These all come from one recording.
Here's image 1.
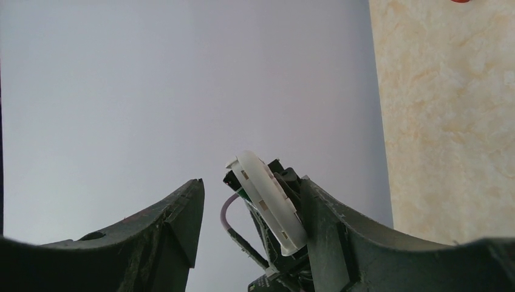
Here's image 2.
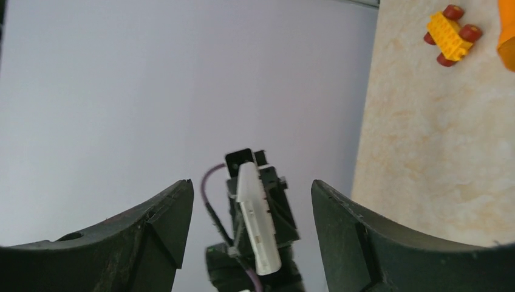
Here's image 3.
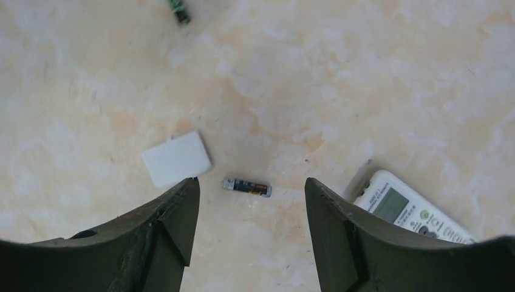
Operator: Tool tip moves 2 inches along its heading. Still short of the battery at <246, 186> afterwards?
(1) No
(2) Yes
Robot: 1
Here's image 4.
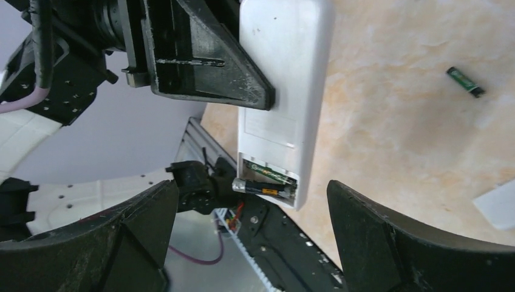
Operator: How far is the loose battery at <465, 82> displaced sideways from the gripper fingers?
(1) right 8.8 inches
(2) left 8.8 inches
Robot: 1
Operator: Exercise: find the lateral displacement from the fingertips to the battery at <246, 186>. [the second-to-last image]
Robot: left 0.2 inches
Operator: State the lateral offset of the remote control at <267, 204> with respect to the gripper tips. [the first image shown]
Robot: right 0.3 inches
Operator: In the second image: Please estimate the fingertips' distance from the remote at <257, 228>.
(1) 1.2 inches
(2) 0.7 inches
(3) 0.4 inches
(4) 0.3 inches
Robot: 1
